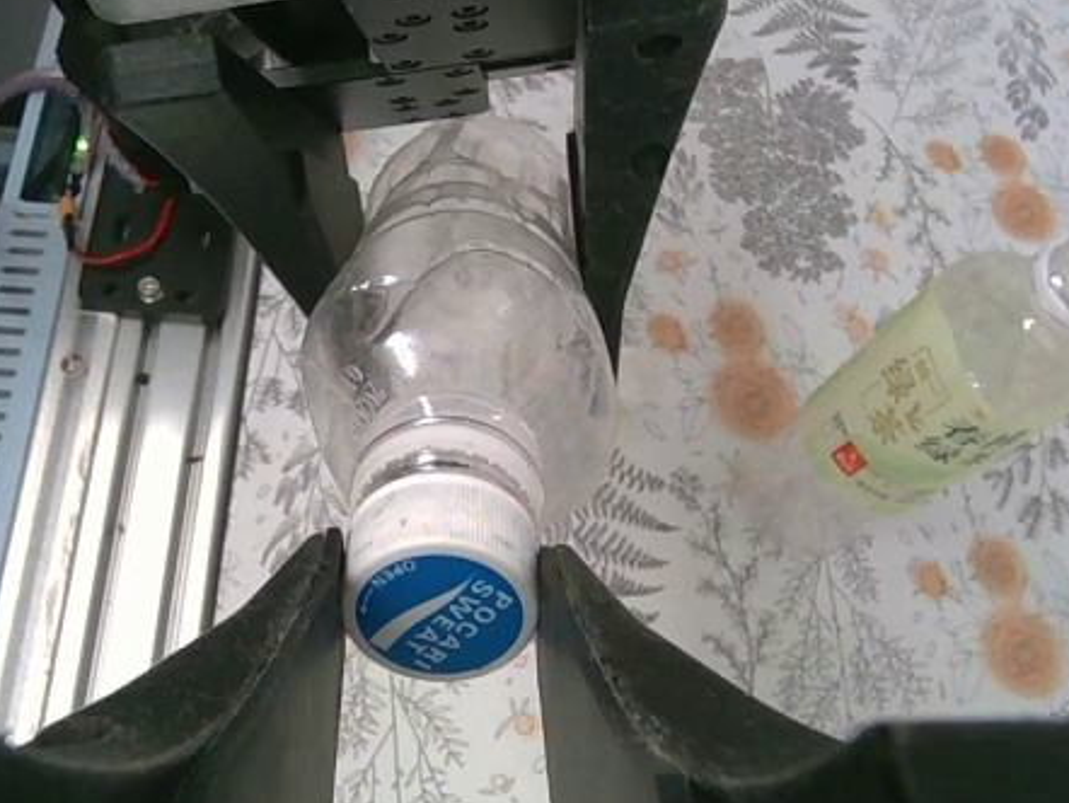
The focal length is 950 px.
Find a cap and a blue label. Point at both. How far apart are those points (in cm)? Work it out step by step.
Cap: at (441, 542), depth ≈ 13.4 cm
Blue label: at (436, 615), depth ≈ 13.9 cm
Gap in the image plane ≈ 1.1 cm
Depth gap = 13.9 - 13.4 = 0.5 cm
Distance = sqrt(gap in the image plane^2 + depth gap^2) = sqrt(1.1^2 + 0.5^2) = 1.2 cm
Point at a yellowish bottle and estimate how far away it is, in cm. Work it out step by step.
Pixel: (995, 354)
Edge pixels: (904, 310), (1001, 455)
Span in the image = sqrt((1001 - 904)^2 + (455 - 310)^2) = 174 px
Physical span ≈ 5.9 cm
Distance from the camera = focal length * physical span / span in the image = 950 * 5.9 / 174 = 32.2 cm
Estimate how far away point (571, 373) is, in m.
0.177
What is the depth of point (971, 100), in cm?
57.9
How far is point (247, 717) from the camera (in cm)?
8.0
